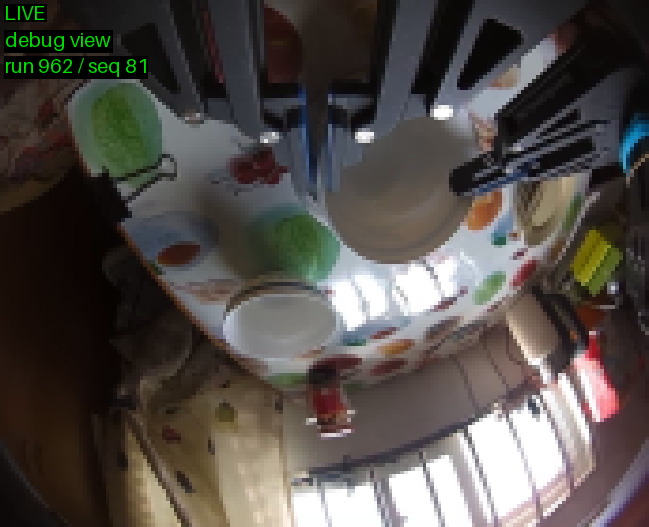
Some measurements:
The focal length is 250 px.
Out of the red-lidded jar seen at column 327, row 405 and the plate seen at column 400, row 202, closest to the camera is the plate.
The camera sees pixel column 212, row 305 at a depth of 10.6 inches.
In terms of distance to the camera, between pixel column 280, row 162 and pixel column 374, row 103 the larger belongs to pixel column 280, row 162.
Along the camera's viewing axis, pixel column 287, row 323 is 10.5 inches out.
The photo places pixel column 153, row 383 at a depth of 15.2 inches.
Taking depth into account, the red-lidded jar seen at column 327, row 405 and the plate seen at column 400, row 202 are 15.6 inches apart.
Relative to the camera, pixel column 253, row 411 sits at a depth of 18.7 inches.
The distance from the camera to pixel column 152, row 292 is 21.4 inches.
